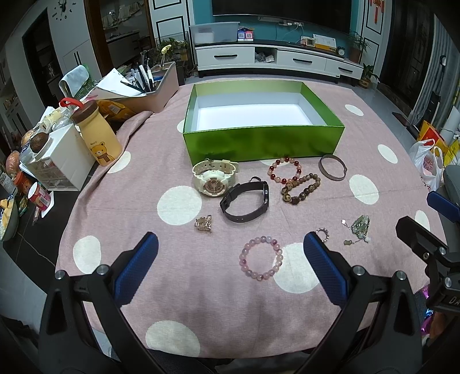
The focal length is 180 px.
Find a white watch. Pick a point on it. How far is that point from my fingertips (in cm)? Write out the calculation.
Where the fingertips would meet: pixel (229, 228), depth ≈ 13.1 cm
White watch: pixel (213, 175), depth ≈ 24.1 cm
Ahead = object depth - fingertip depth = 24.1 - 13.1 = 11.0 cm
Right of the fingertips ≈ -2.3 cm
Down from the fingertips ≈ -4.3 cm
Straight-line distance = √(ahead² + right² + down²) = √(11.0² + (-2.3)² + (-4.3)²) = 12.0 cm
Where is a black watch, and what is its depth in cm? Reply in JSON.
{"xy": [238, 188], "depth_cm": 25.5}
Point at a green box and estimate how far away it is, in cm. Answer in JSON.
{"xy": [248, 120], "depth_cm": 38.1}
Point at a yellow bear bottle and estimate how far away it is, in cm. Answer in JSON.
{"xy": [99, 138], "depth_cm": 27.8}
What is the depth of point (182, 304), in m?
0.17
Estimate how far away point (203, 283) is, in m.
0.19
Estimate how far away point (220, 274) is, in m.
0.20
